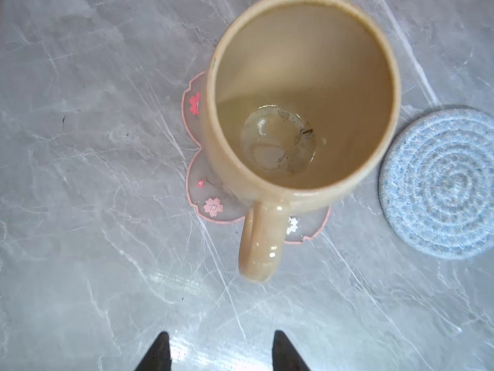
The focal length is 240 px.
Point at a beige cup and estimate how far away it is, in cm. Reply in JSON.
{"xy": [299, 105], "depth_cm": 17.9}
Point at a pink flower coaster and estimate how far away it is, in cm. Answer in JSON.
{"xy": [214, 203], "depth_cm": 19.9}
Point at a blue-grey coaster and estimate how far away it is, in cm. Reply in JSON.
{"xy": [451, 176], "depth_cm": 18.3}
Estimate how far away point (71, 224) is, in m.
0.208
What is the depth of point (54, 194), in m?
0.208
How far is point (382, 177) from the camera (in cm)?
18.8
